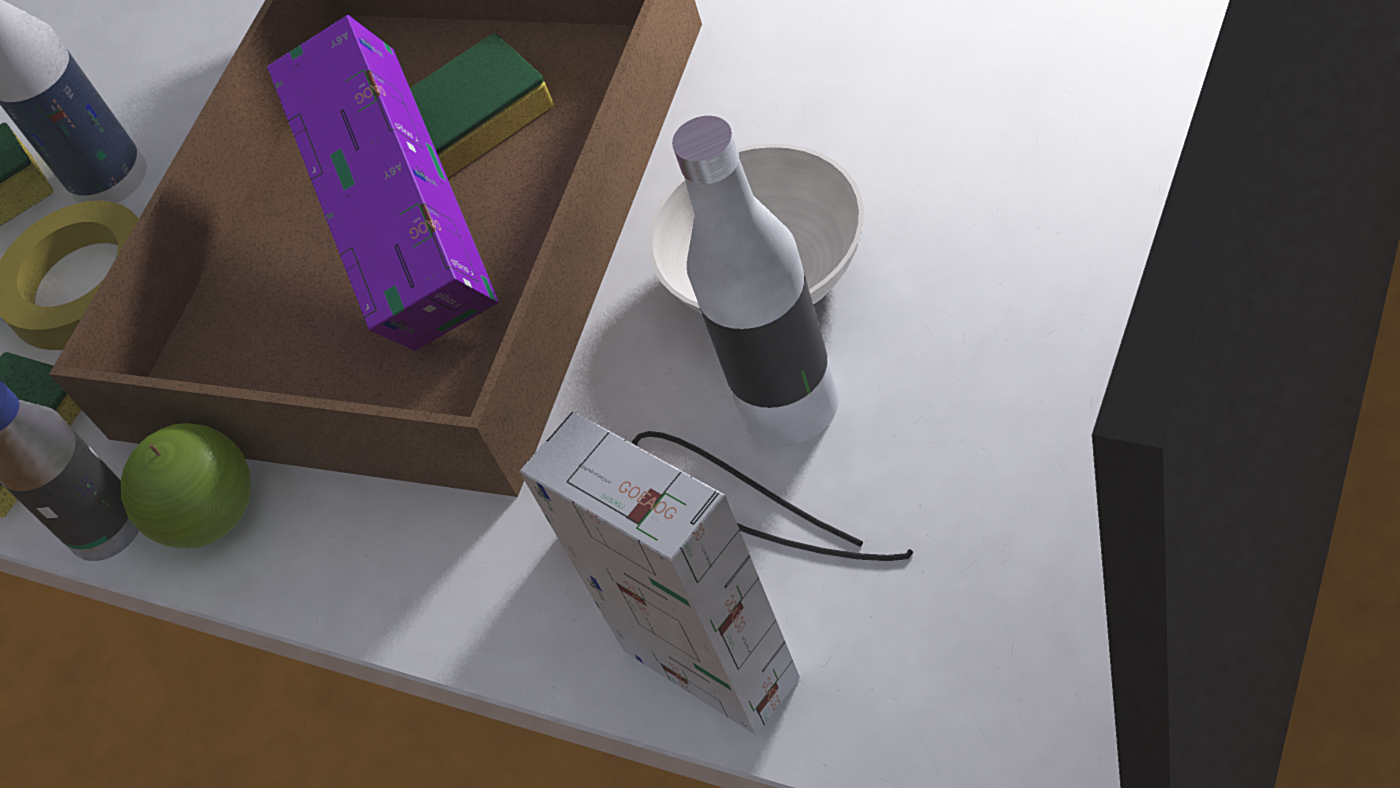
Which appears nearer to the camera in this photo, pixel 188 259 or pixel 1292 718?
pixel 188 259

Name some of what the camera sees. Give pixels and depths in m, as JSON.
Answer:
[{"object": "box", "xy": [664, 568], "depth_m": 0.772}, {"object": "bottle", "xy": [753, 294], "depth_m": 0.895}]

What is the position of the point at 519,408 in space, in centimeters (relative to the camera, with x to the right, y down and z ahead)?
(-10.7, 0.9, 101.9)

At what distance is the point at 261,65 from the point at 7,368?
277mm

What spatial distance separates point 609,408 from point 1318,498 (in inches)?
22.45

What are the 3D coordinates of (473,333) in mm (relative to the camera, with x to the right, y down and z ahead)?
(-146, -39, 1109)

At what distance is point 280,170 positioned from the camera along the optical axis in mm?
1241

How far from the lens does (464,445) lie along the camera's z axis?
993mm

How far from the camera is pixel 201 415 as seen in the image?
3.478 ft

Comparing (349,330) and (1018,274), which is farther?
(349,330)

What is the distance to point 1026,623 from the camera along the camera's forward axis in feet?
2.98

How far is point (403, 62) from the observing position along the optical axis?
127.8cm

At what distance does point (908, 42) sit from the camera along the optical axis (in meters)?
1.17

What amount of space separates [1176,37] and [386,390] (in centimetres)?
56.1

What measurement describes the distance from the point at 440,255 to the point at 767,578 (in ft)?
0.94

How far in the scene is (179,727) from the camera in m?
1.80

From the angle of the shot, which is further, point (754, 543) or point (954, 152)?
point (954, 152)

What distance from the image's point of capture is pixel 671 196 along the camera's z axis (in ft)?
3.54
